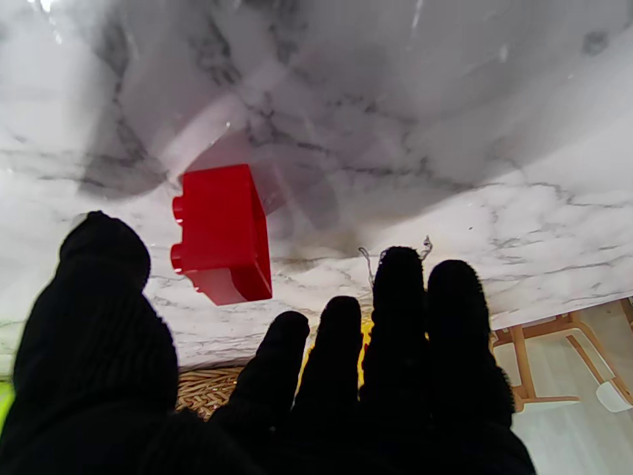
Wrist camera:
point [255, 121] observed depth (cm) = 9.2
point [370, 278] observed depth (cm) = 20.7
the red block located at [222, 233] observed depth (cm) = 9.5
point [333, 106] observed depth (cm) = 9.2
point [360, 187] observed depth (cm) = 12.5
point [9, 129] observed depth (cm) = 8.2
